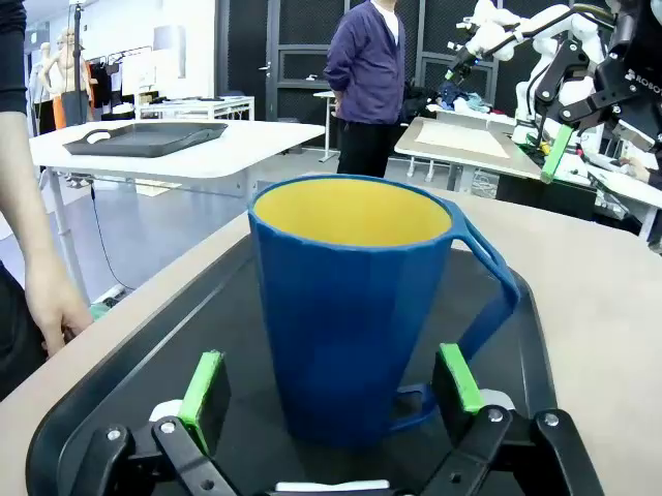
Along the viewing direction, how far away is pixel (274, 327)? A rough figure will do.
Roughly 6 inches.
Say which is more distant from the camera: pixel (552, 283) or pixel (316, 366).
That's pixel (552, 283).
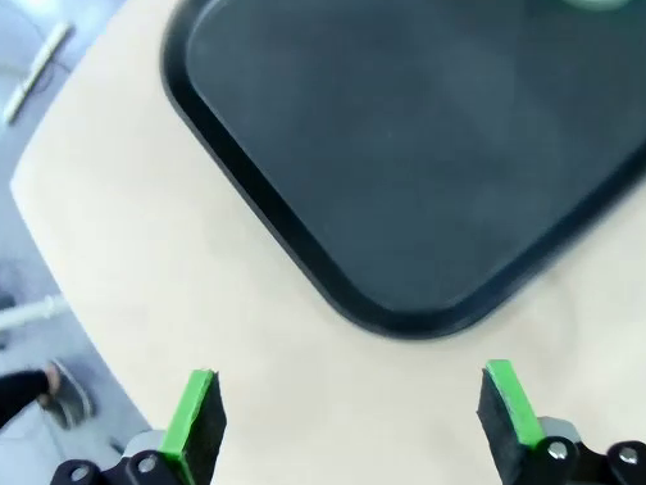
Along the viewing direction, how far away is pixel (286, 480)? A rough figure will do.
Roughly 11 inches.
Say which is more distant from the camera: pixel (617, 0) or pixel (157, 149).
That's pixel (157, 149).
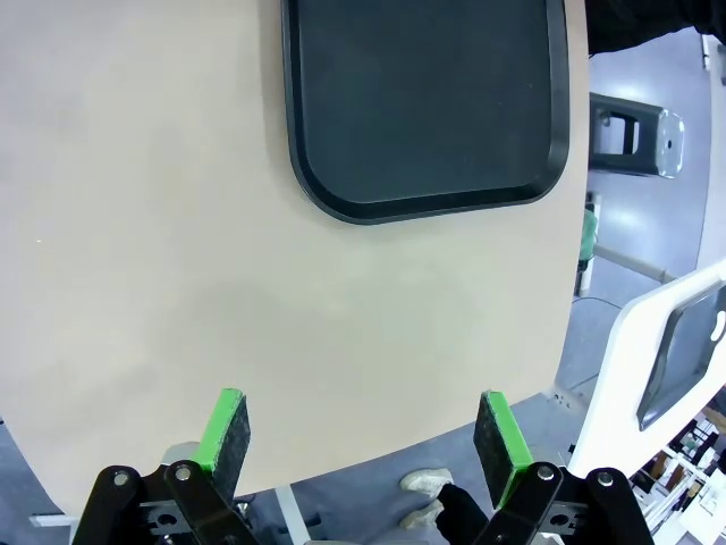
Along the viewing direction, how far away is pixel (30, 311)? A rough figure will do.
Roughly 9 inches.
Say which is more distant from the camera: pixel (81, 467) or pixel (455, 396).
That's pixel (455, 396).
